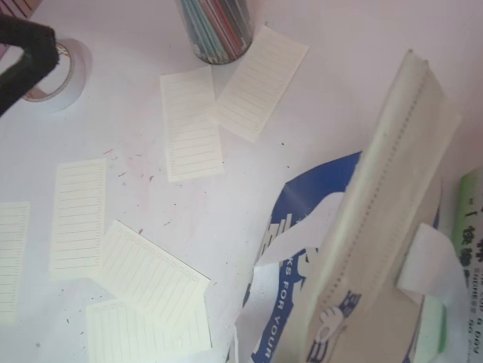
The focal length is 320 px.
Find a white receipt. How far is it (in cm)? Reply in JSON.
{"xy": [189, 94], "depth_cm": 41.6}
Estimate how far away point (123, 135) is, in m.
0.414
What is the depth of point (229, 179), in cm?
38.2
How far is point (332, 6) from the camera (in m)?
0.420
